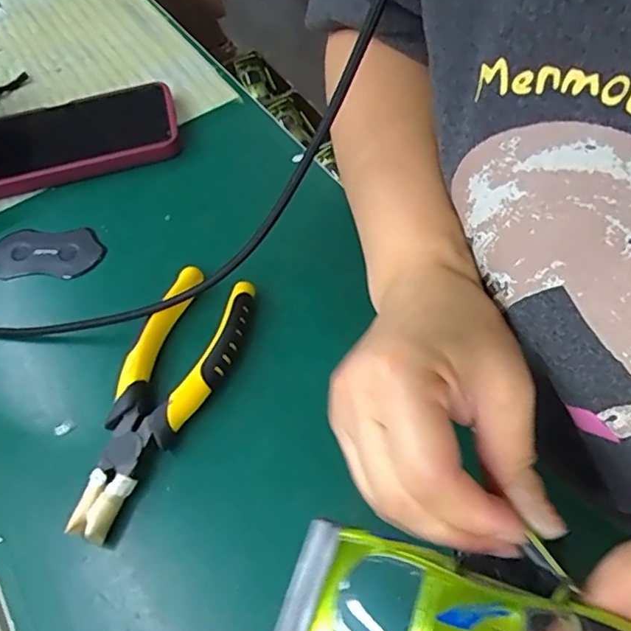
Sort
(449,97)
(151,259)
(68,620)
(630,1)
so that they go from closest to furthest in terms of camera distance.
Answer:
(630,1) < (449,97) < (68,620) < (151,259)

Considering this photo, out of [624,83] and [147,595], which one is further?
[147,595]

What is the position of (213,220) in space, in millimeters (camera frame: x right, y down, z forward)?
(-73, -68, 408)

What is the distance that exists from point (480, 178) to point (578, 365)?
0.277 ft

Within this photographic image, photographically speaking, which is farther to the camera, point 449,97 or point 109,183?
point 109,183

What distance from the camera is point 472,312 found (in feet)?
0.73

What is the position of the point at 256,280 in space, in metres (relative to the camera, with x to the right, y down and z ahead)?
(-0.038, -0.022, 0.362)

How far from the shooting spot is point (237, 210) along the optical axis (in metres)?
0.41

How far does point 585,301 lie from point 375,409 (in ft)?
0.30

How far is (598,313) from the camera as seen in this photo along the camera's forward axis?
20.9 centimetres

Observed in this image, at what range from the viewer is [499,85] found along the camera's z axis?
0.694ft

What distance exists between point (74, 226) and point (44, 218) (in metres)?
0.03

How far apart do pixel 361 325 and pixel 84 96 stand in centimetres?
30.6

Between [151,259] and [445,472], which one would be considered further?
[151,259]

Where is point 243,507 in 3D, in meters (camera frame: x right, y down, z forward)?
(-0.038, 0.102, 0.302)

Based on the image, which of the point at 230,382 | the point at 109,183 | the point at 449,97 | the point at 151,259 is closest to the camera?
the point at 449,97

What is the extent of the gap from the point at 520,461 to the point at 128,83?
43.3 centimetres

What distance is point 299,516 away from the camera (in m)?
0.30

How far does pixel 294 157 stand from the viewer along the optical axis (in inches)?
16.77

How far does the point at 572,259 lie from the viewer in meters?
0.21

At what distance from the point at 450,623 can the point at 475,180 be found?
0.537ft

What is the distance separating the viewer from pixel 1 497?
317mm

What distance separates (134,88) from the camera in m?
0.47
